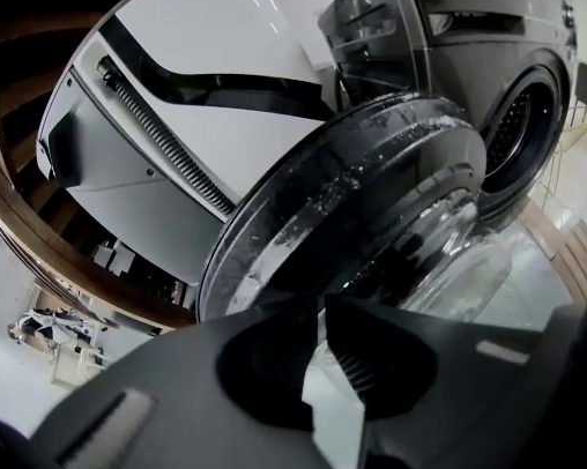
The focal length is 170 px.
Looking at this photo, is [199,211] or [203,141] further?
[199,211]

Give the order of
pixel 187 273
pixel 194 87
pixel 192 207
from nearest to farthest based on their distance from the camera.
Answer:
pixel 194 87
pixel 192 207
pixel 187 273

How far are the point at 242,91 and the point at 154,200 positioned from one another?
0.264 metres

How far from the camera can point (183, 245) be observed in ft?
1.312

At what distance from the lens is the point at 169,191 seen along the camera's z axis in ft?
0.965

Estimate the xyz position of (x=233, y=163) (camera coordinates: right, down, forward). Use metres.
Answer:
(-0.109, -0.125, 0.292)

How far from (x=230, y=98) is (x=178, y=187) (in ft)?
0.602

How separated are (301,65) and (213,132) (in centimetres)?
20.7

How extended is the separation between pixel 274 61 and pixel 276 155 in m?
0.169

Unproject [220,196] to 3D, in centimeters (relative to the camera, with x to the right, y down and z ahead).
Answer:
(-14.4, -7.0, 32.4)

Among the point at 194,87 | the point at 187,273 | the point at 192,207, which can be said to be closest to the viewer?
the point at 194,87

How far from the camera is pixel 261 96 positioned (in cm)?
23.5

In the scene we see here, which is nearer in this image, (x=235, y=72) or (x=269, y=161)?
(x=235, y=72)

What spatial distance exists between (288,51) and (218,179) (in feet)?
0.893

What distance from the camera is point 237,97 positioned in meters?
0.225

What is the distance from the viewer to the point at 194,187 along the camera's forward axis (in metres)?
0.299

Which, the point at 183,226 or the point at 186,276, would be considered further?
the point at 186,276

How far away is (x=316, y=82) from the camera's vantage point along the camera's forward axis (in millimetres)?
263

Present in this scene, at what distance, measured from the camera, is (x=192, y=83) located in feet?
0.629

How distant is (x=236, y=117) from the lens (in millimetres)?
243

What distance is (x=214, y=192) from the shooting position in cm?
31.6

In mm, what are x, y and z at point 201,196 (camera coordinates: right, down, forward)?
(-178, -68, 315)

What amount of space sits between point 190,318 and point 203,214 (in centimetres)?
104.8
